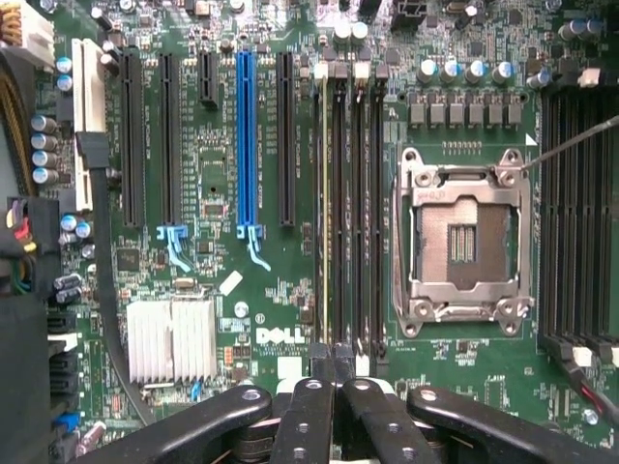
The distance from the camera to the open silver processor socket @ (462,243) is 206 mm.
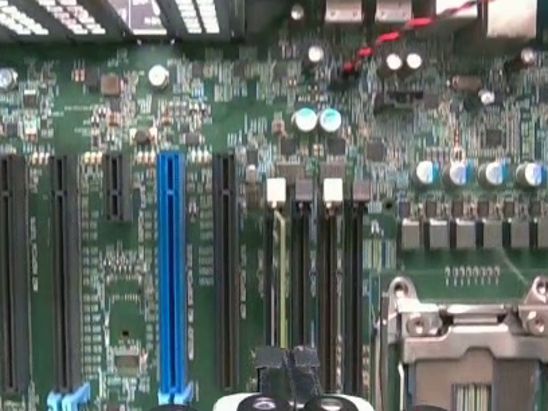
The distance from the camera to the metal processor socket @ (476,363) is 208 mm.
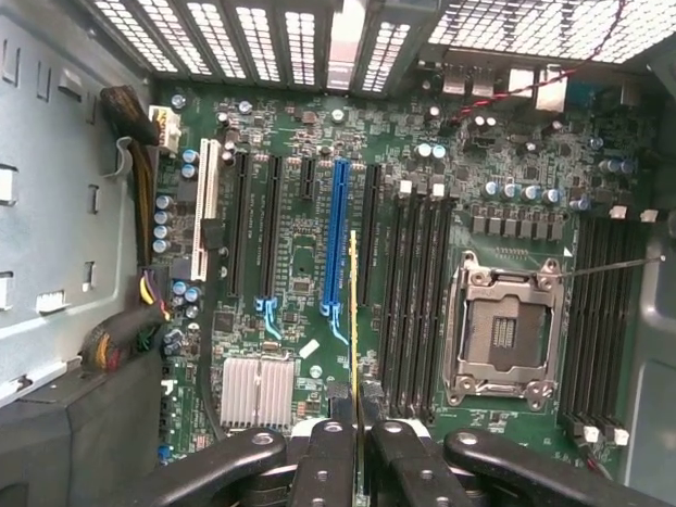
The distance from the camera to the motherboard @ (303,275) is 275 mm.
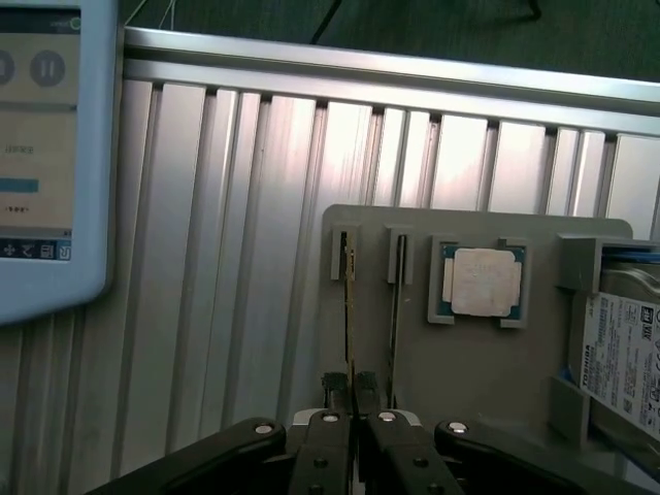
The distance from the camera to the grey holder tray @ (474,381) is 274 mm.
